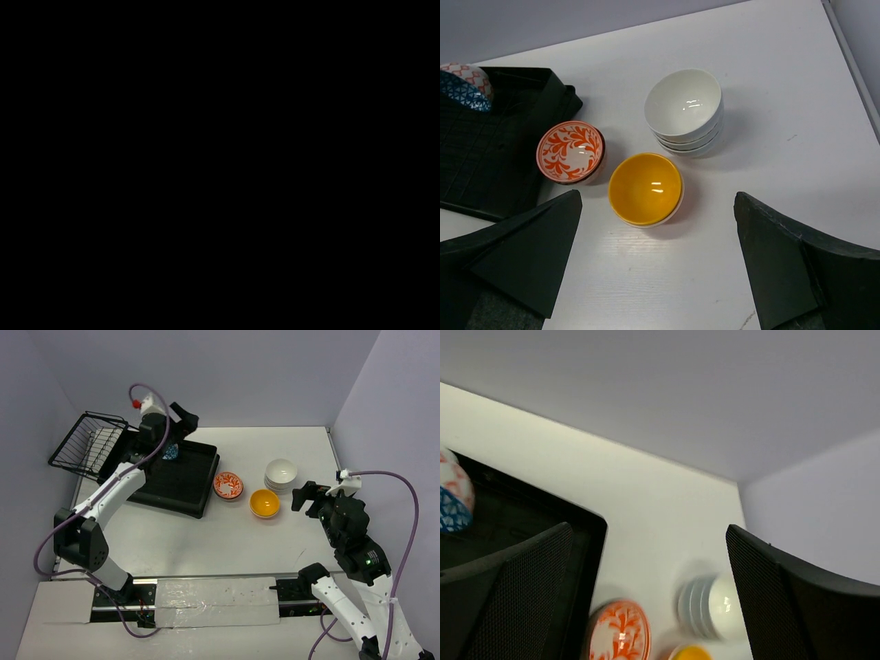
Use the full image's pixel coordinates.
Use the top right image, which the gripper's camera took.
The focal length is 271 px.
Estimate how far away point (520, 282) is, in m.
0.089
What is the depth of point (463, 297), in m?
0.065
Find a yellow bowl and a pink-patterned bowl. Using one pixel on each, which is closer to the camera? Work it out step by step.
Yellow bowl: at (644, 188), depth ≈ 43.7 cm
Pink-patterned bowl: at (467, 72), depth ≈ 51.1 cm
Comparison: 43.7 < 51.1
Answer: yellow bowl
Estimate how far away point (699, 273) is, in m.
0.397
